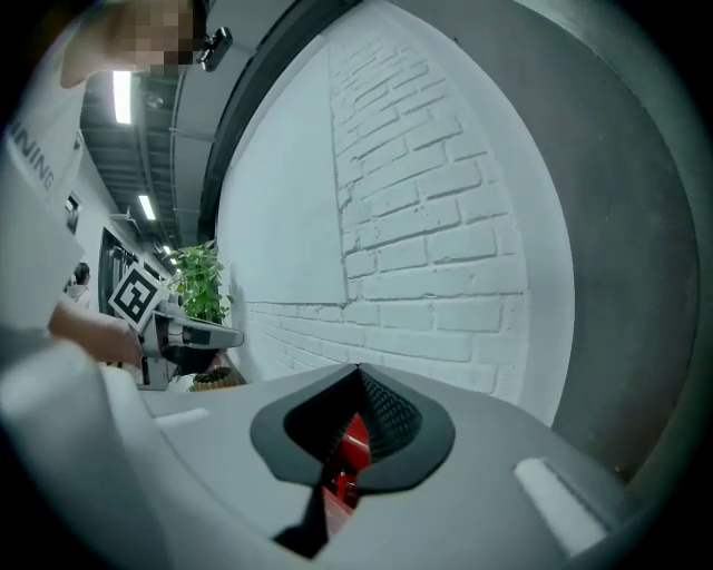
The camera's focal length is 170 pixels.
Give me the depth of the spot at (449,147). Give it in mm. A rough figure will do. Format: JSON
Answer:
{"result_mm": 253}
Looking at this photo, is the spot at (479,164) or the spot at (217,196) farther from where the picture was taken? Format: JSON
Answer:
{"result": "spot at (217,196)"}
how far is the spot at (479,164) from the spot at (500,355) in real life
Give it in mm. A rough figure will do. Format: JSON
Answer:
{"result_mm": 340}
